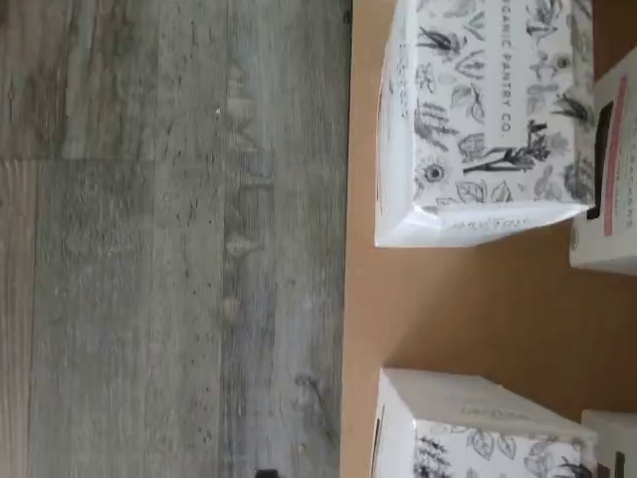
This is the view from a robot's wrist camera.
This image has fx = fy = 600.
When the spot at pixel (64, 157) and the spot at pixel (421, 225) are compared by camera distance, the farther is the spot at pixel (64, 157).
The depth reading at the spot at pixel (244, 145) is 0.470 m.
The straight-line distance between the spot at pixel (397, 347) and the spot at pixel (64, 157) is 0.294 m.
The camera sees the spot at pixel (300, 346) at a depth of 0.461 m.
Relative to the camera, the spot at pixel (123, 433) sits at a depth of 0.454 m.
